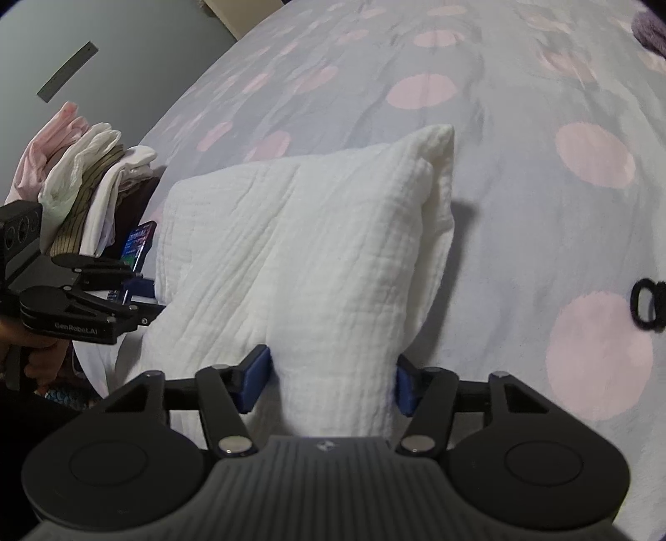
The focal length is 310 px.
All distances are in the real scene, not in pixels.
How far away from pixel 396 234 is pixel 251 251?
7.0cm

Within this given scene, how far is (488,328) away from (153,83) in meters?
2.12

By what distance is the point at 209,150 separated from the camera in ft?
1.36

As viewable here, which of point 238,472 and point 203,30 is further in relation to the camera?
point 203,30

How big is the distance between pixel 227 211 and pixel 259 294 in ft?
0.20

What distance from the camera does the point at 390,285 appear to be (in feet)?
0.33

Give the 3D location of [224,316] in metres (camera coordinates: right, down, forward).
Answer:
(-0.049, 0.016, 0.133)

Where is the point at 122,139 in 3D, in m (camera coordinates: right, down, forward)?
(-1.210, -0.813, 1.342)

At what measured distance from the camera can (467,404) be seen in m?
0.08

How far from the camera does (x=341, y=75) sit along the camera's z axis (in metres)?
0.34

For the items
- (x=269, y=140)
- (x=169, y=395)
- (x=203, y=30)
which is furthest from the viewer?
(x=203, y=30)

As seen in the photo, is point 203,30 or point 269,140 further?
point 203,30

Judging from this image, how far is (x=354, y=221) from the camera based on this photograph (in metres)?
0.11

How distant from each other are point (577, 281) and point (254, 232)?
178mm

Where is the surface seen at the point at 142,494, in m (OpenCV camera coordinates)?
(-0.029, 0.033, 0.032)

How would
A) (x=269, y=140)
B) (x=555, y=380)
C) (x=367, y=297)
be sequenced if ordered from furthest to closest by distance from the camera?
1. (x=269, y=140)
2. (x=555, y=380)
3. (x=367, y=297)

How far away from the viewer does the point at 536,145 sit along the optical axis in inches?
7.01

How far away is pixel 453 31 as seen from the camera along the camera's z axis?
0.30m

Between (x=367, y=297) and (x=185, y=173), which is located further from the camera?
(x=185, y=173)

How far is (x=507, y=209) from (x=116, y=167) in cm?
53.9

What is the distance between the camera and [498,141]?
0.640 feet

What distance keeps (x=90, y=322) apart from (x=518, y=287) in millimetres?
270

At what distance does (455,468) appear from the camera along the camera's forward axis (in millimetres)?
43
